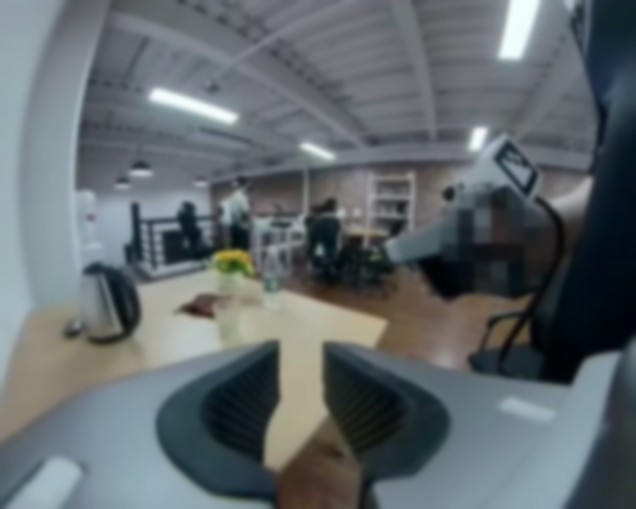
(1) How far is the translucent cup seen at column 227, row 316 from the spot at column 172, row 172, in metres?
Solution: 6.2 meters
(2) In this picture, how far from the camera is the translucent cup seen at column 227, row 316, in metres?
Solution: 0.5 meters
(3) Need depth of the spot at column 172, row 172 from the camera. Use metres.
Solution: 4.8 meters
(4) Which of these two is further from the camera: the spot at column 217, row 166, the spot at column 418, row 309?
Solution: the spot at column 217, row 166
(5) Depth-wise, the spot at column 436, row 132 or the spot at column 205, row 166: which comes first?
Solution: the spot at column 436, row 132
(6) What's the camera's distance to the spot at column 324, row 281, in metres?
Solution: 3.4 meters
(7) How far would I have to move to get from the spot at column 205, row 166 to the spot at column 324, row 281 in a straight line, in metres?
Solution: 4.7 meters
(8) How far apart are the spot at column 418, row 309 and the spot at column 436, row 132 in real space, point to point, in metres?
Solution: 3.4 meters
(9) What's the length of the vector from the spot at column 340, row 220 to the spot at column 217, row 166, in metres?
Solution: 4.6 meters
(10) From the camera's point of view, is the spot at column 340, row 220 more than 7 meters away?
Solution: no
